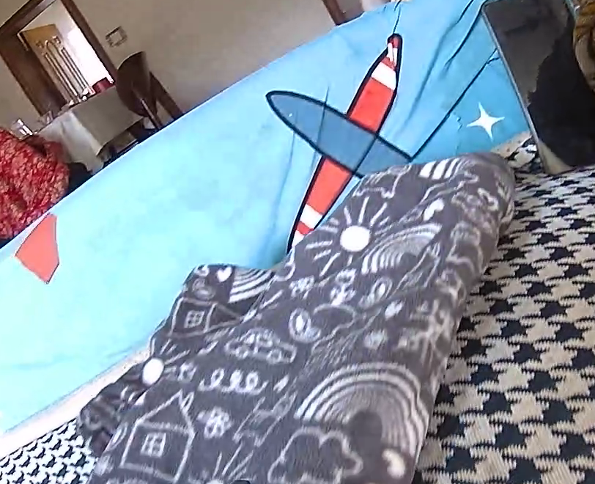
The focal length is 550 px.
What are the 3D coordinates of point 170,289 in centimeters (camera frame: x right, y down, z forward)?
(-11.5, 4.0, 48.7)

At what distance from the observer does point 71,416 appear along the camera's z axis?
0.481 meters

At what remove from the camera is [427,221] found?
29.4cm

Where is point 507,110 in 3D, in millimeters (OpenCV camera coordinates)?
(176, -121, 441)

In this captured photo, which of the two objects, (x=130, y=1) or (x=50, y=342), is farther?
(x=130, y=1)

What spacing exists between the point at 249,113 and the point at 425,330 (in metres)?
0.292

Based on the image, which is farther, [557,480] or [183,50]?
[183,50]

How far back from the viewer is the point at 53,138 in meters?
2.148

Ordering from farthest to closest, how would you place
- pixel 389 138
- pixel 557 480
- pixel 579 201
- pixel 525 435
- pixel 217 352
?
pixel 389 138, pixel 579 201, pixel 217 352, pixel 525 435, pixel 557 480

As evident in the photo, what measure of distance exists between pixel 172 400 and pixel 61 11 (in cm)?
476.4

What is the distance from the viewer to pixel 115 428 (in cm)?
28.9

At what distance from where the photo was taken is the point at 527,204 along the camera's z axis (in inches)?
14.74

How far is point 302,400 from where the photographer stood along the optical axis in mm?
235

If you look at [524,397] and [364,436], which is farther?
[524,397]

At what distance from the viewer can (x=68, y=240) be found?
19.41 inches

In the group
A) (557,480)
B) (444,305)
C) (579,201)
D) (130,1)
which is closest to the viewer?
(557,480)

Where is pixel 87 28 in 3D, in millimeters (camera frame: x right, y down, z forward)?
(-1716, -1835, 4052)

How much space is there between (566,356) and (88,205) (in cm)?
42.3

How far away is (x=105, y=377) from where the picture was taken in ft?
1.576

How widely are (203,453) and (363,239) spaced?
155mm

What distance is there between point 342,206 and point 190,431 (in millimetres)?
172

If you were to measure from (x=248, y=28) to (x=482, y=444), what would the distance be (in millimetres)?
4200

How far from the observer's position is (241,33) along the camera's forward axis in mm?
4021
